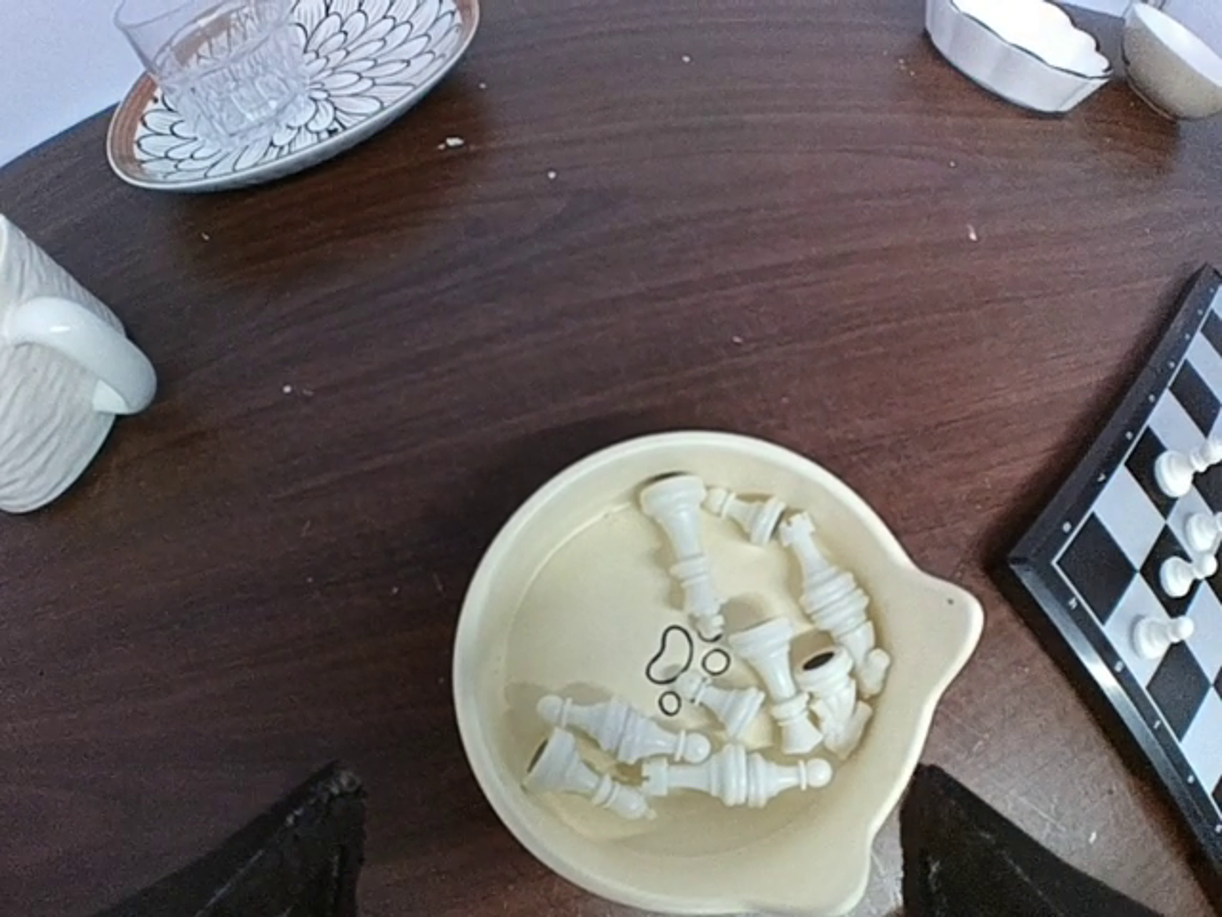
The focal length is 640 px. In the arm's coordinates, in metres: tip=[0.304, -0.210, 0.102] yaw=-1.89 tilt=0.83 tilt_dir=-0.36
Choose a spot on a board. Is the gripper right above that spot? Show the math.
Board: at (1089, 558)
Where the gripper would land: (620, 781)
Error right in the picture ≈ 0.169 m
Error up in the picture ≈ 0.062 m
Picture right, in the arm's axes = (cos(yaw), sin(yaw)) = (cos(-1.89), sin(-1.89)) = (-0.314, -0.949)
Picture up, in the arm's axes = (-sin(yaw), cos(yaw)) = (0.949, -0.314)
Move = error right × picture right + error up × picture up = 0.169 × (-0.314, -0.949) + 0.062 × (0.949, -0.314) = (0.006, -0.180) m
Target = tip + move = (0.304, -0.210) + (0.006, -0.180) = (0.310, -0.390) m
Distance to move = √(0.006² + (-0.180)²) = 0.180 m
Lined up (within 0.02 m)? 0.180 ≥ 0.02, so no
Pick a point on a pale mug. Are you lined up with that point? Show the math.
Pale mug: at (73, 402)
Where the gripper would land: (620, 781)
Error right in the picture ≈ -0.211 m
Error up in the picture ≈ 0.106 m
Picture right, in the arm's axes = (cos(yaw), sin(yaw)) = (cos(-1.89), sin(-1.89)) = (-0.314, -0.949)
Picture up, in the arm's axes = (-sin(yaw), cos(yaw)) = (0.949, -0.314)
Move = error right × picture right + error up × picture up = -0.211 × (-0.314, -0.949) + 0.106 × (0.949, -0.314) = (0.167, 0.167) m
Target = tip + move = (0.304, -0.210) + (0.167, 0.167) = (0.471, -0.043) m
Distance to move = √(0.167² + 0.167²) = 0.236 m
Lined up (within 0.02 m)? 0.236 ≥ 0.02, so no
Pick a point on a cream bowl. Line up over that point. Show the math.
Cream bowl: at (569, 610)
Where the gripper would land: (620, 781)
Error right in the picture ≈ -0.015 m
Error up in the picture ≈ 0.049 m
Picture right, in the arm's axes = (cos(yaw), sin(yaw)) = (cos(-1.89), sin(-1.89)) = (-0.314, -0.949)
Picture up, in the arm's axes = (-sin(yaw), cos(yaw)) = (0.949, -0.314)
Move = error right × picture right + error up × picture up = -0.015 × (-0.314, -0.949) + 0.049 × (0.949, -0.314) = (0.051, -0.001) m
Target = tip + move = (0.304, -0.210) + (0.051, -0.001) = (0.355, -0.211) m
Distance to move = √(0.051² + (-0.001)²) = 0.051 m
Already lined up (within 0.02 m)? 0.051 ≥ 0.02, so no
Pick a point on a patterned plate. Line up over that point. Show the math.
Patterned plate: at (375, 52)
Where the gripper would land: (620, 781)
Error right in the picture ≈ -0.144 m
Error up in the picture ≈ 0.339 m
Picture right, in the arm's axes = (cos(yaw), sin(yaw)) = (cos(-1.89), sin(-1.89)) = (-0.314, -0.949)
Picture up, in the arm's axes = (-sin(yaw), cos(yaw)) = (0.949, -0.314)
Move = error right × picture right + error up × picture up = -0.144 × (-0.314, -0.949) + 0.339 × (0.949, -0.314) = (0.367, 0.030) m
Target = tip + move = (0.304, -0.210) + (0.367, 0.030) = (0.671, -0.180) m
Distance to move = √(0.367² + 0.030²) = 0.368 m
Already lined up (within 0.02 m)? 0.368 ≥ 0.02, so no
